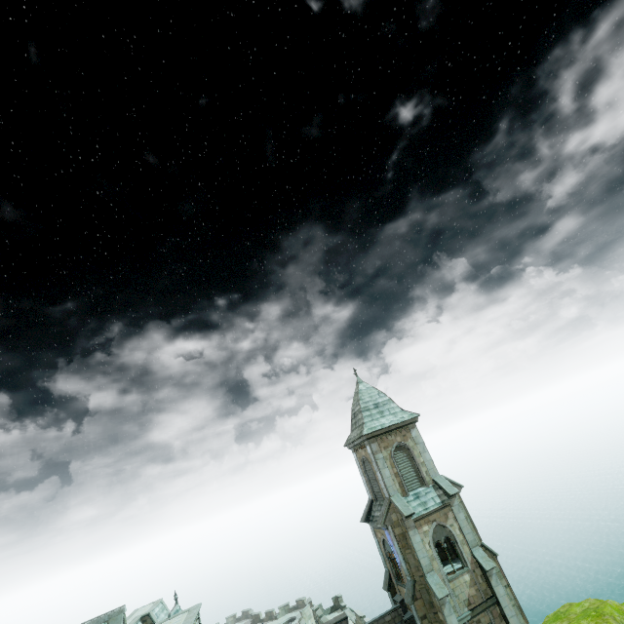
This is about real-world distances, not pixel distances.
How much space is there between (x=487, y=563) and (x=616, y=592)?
3811 inches

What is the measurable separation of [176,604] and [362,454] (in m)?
19.9

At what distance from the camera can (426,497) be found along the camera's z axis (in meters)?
24.5

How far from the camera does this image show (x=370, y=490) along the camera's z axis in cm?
2792

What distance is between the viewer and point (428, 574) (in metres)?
21.6

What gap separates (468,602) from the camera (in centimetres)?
2123

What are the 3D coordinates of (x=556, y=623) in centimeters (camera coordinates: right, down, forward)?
(1586, 2023, 2027)

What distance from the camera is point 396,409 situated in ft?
94.4

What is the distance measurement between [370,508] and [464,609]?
870cm

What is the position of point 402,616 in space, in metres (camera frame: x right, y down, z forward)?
(6.49, 21.93, 22.45)

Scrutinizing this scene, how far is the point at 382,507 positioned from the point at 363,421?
21.6 feet

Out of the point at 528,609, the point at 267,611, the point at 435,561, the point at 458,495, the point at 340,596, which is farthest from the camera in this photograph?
the point at 528,609

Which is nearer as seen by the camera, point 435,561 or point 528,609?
point 435,561

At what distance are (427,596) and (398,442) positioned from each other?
993 cm

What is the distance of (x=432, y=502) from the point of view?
24.1 meters

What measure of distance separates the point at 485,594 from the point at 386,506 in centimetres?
811

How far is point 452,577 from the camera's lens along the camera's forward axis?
856 inches

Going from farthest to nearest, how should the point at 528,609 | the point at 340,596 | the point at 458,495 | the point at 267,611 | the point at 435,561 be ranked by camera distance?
1. the point at 528,609
2. the point at 267,611
3. the point at 340,596
4. the point at 458,495
5. the point at 435,561

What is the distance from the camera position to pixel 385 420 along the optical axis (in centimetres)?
2756

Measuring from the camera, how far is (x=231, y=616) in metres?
67.4

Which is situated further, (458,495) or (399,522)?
(458,495)

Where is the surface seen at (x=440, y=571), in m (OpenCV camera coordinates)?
(8.98, 18.19, 21.84)

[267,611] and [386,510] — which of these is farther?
[267,611]
